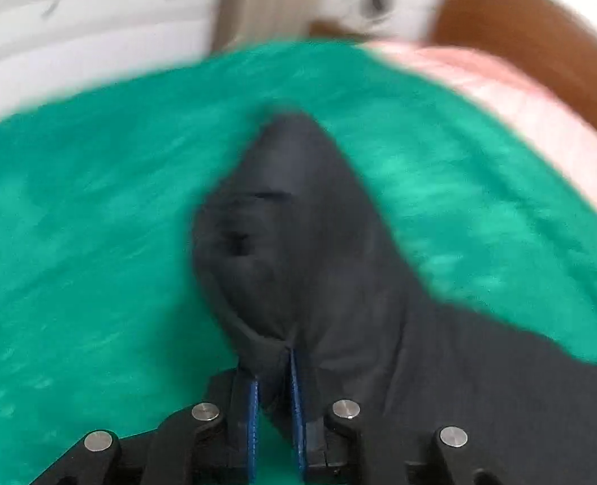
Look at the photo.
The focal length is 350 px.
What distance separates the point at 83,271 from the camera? about 209 mm
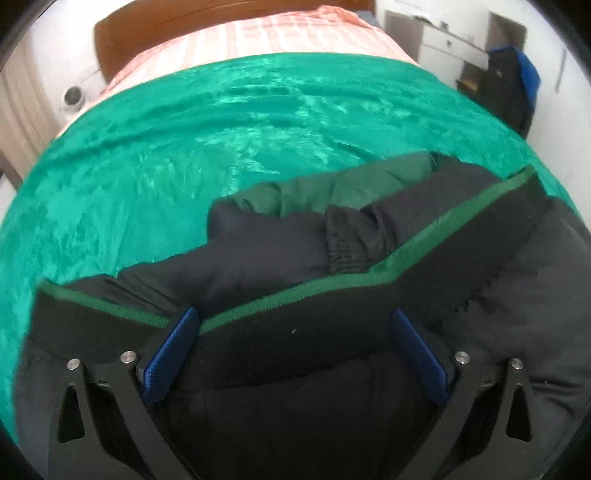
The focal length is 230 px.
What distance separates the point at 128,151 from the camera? about 258 mm
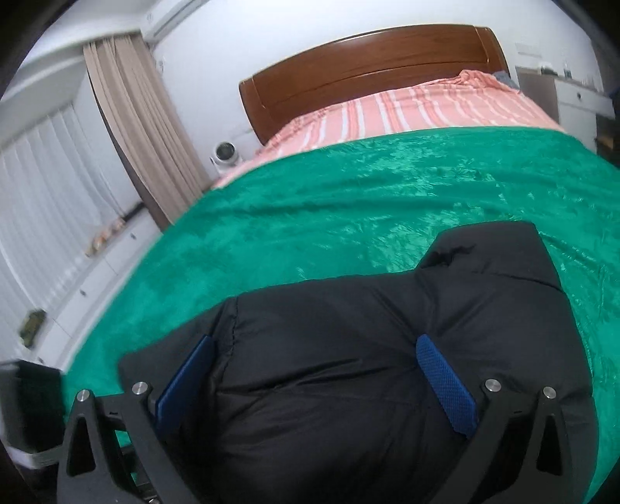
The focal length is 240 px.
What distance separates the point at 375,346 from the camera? about 131 mm
